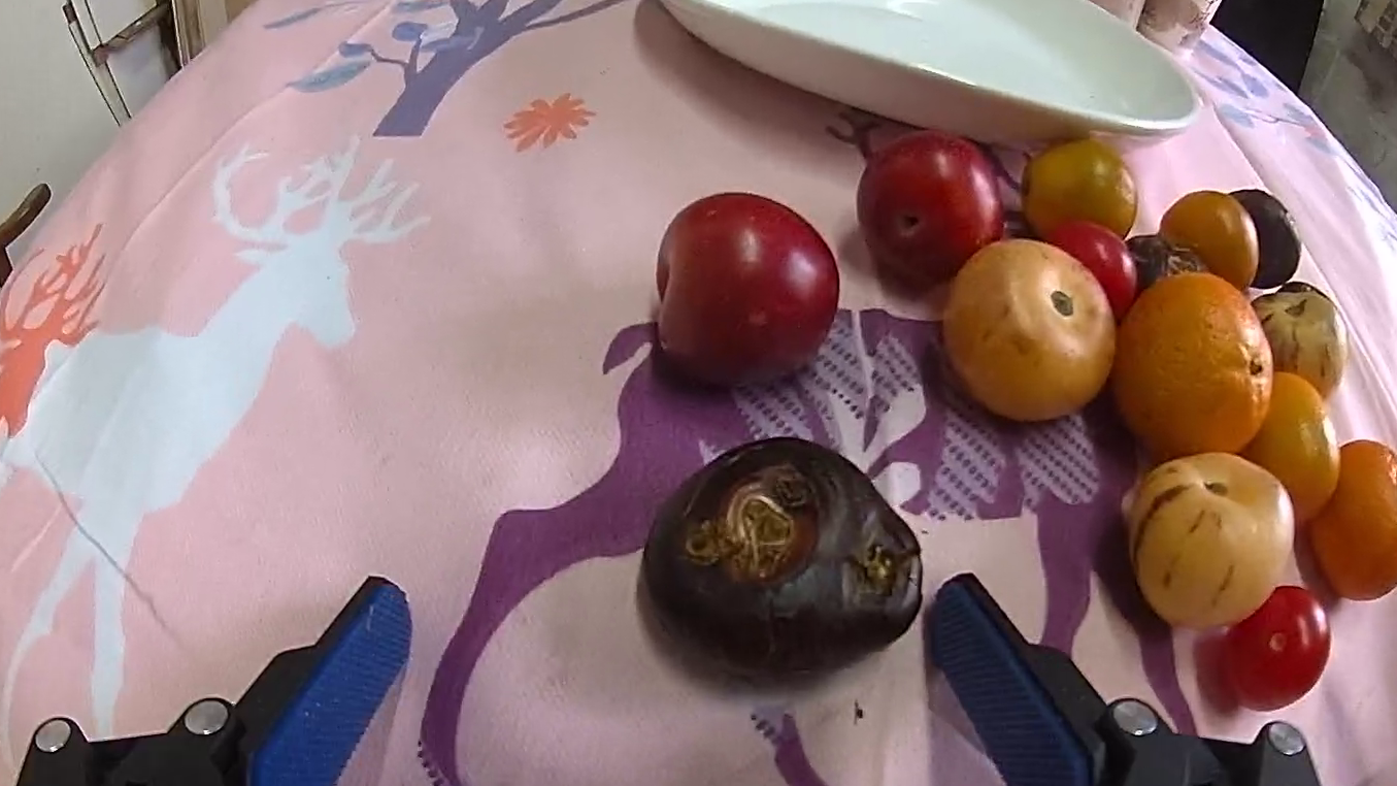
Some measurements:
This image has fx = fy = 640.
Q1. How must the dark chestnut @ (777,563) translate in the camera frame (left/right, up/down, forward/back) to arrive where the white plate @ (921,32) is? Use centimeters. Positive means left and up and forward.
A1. [-10.8, 21.1, 15.9]

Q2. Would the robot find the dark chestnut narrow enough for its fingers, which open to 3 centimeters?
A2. No.

